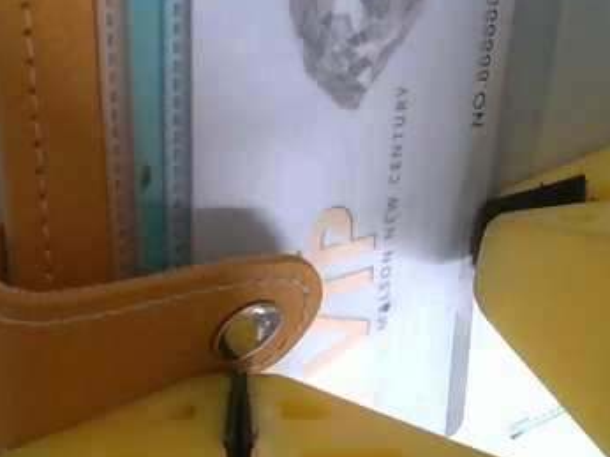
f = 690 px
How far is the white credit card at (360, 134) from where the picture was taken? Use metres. 0.096 metres
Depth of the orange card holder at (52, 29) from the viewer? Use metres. 0.066 metres
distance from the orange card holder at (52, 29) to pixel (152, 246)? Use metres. 0.029 metres
